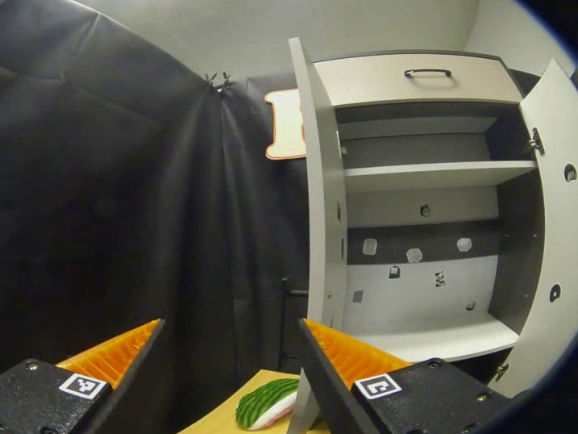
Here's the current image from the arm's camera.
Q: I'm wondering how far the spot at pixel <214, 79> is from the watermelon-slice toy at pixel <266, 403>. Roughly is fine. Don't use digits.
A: One thousand three hundred sixty-three millimetres
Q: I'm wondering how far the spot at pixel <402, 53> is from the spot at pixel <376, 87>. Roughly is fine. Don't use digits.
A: One hundred forty-eight millimetres
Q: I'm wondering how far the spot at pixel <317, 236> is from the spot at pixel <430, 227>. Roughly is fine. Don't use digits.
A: Five hundred sixty-nine millimetres
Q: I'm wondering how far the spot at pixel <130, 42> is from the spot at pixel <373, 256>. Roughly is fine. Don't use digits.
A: Nine hundred forty-eight millimetres
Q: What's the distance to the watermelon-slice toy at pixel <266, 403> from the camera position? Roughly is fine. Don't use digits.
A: Five hundred fifteen millimetres
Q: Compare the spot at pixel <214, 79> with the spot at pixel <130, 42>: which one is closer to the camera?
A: The spot at pixel <130, 42>
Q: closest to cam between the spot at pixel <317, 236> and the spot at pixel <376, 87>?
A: The spot at pixel <317, 236>
